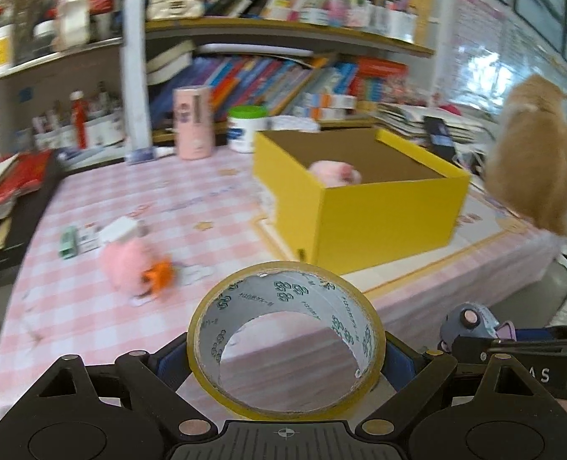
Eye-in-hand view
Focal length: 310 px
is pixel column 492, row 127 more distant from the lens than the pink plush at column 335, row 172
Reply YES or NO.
YES.

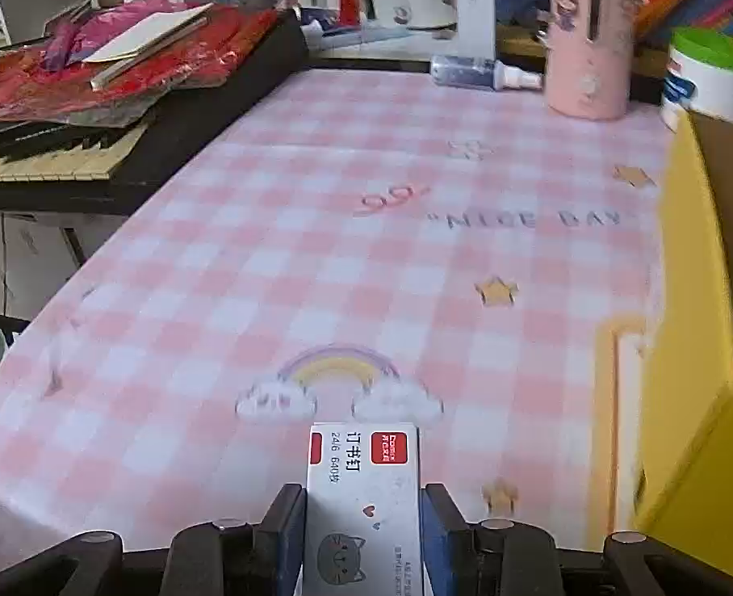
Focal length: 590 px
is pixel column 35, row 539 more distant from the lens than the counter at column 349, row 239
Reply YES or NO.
NO.

